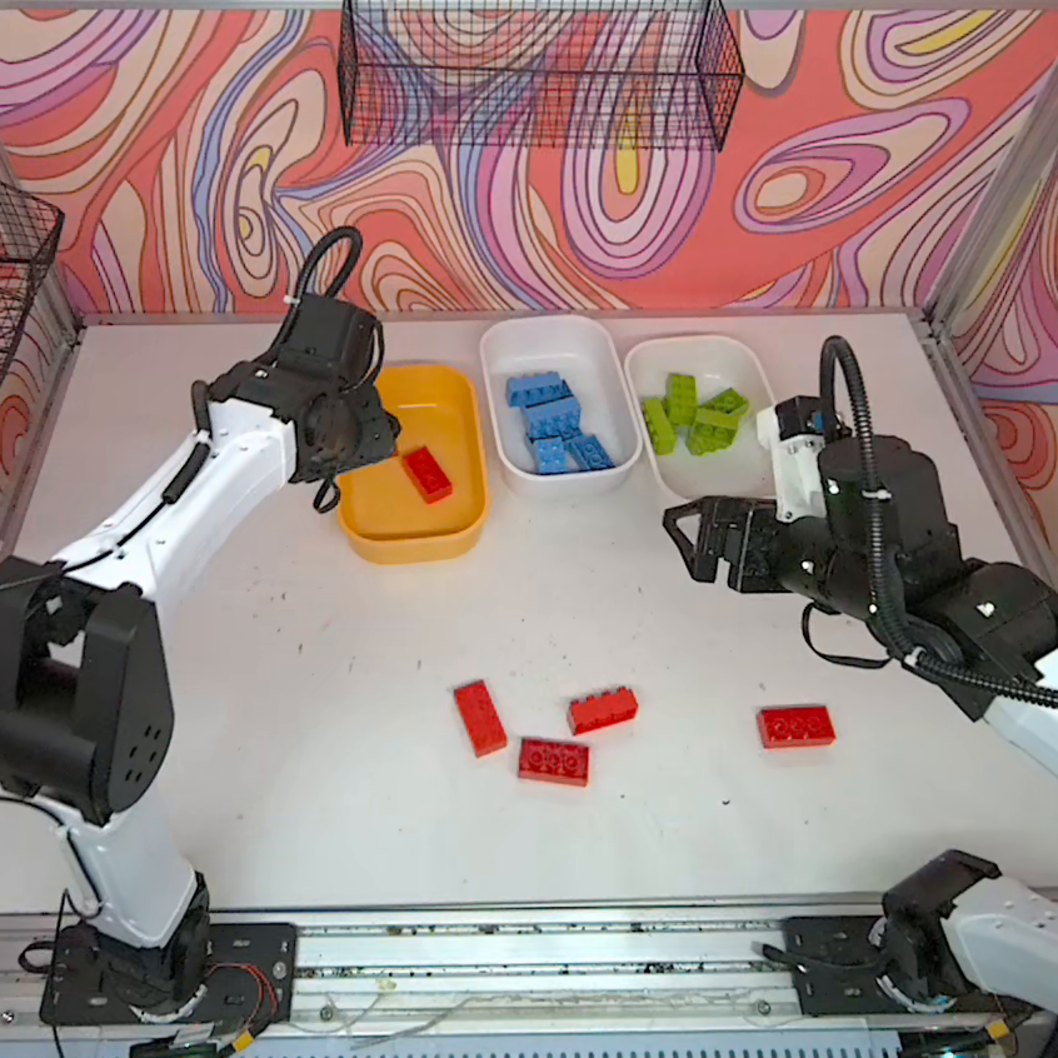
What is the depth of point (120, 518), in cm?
52.9
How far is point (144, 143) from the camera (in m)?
1.083
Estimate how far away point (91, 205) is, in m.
1.148
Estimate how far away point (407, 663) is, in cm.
92.6
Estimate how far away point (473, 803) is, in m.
0.844
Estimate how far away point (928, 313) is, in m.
1.281
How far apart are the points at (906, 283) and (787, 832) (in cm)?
78.0
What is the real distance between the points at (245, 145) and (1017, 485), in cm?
102.8
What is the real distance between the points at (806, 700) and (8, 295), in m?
0.842
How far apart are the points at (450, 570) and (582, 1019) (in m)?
0.417
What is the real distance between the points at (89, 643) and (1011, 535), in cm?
99.2
